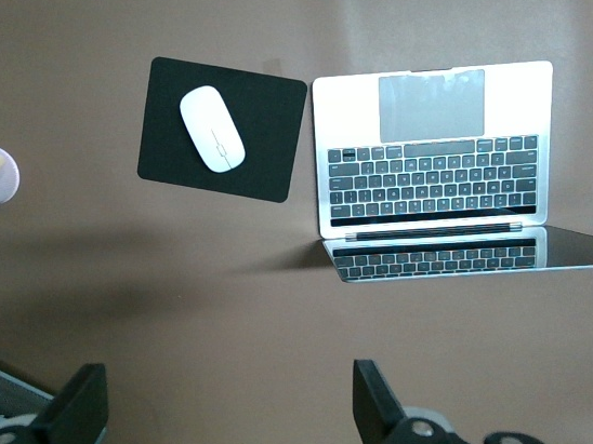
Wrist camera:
Which half of the photo would you search to find the silver laptop, right or left?
1. left
2. right
2.
Is the claim 'the silver laptop is not on the right side of the photo' correct?
1. yes
2. no
2.
